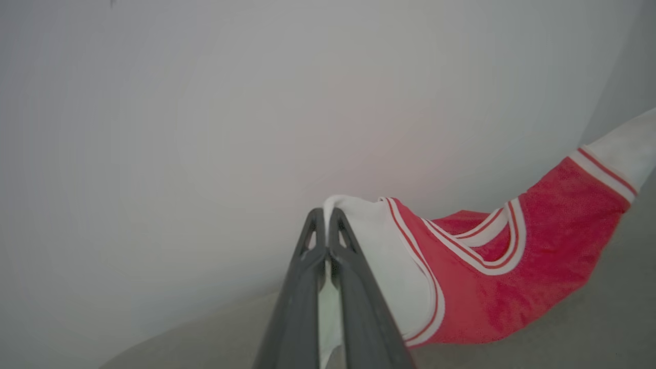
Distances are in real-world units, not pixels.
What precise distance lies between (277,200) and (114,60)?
0.787 ft

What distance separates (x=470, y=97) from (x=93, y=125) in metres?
0.471

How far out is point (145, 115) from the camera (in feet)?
0.878

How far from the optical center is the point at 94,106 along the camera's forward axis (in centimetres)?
25.1

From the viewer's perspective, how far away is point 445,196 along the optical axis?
0.456m

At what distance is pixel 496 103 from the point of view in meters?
0.375

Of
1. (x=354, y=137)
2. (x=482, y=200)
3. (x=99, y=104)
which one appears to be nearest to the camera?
(x=99, y=104)

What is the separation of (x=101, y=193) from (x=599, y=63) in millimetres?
761

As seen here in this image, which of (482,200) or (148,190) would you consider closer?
(148,190)

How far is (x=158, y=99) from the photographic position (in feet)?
0.861

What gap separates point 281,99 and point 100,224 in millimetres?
293

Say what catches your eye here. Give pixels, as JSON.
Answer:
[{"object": "white sleeve", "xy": [378, 245]}]

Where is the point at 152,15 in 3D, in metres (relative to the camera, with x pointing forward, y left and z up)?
(0.224, 0.160, 0.152)

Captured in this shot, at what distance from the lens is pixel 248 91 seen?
0.920 ft

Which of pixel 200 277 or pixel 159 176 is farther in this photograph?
pixel 200 277

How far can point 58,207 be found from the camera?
299 millimetres

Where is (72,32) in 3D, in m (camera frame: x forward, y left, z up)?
(0.215, 0.232, 0.134)

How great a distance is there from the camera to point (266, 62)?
0.269 metres
